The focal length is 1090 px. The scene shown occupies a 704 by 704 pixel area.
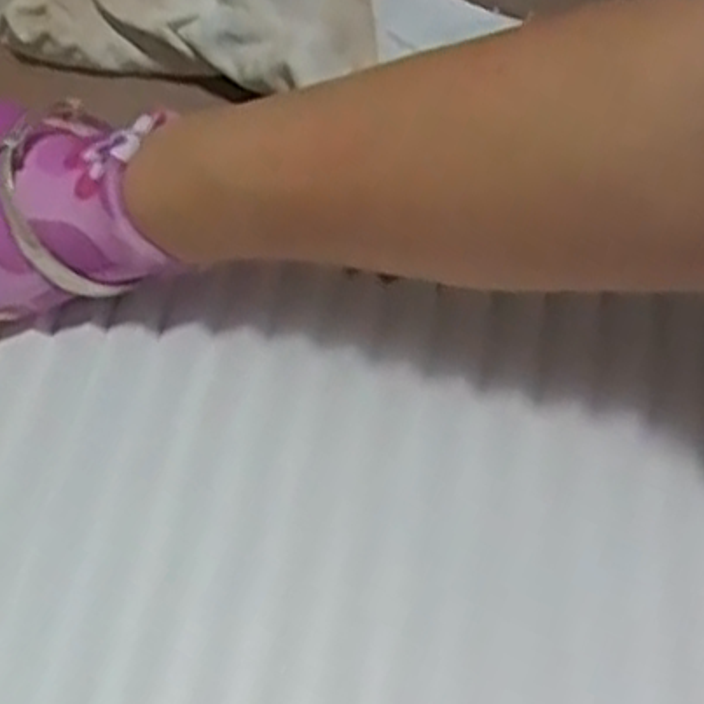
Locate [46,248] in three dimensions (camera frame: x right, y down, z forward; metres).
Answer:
(-0.094, -0.032, 0.345)

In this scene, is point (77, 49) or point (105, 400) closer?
point (105, 400)

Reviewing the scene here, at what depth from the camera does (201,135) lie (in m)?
0.32

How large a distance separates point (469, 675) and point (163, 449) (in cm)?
11.7

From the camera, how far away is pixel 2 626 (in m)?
0.32

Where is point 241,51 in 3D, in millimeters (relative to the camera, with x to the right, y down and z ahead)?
(-46, -126, 459)

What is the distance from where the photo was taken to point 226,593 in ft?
1.05

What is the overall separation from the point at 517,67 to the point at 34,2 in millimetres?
283

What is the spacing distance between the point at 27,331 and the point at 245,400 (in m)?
0.08

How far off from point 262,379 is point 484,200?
0.11 meters

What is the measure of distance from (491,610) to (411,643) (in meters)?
0.03

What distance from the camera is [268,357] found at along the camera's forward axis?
368mm

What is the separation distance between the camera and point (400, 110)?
0.963 ft

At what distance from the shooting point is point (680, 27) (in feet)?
0.86

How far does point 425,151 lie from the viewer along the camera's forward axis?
0.29 m

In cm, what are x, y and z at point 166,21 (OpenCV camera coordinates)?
(-7.8, -14.1, 46.8)

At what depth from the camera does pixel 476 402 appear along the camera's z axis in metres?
0.35

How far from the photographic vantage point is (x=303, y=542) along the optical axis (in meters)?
0.33

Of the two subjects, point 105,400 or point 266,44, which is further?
point 266,44

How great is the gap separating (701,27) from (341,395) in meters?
0.16
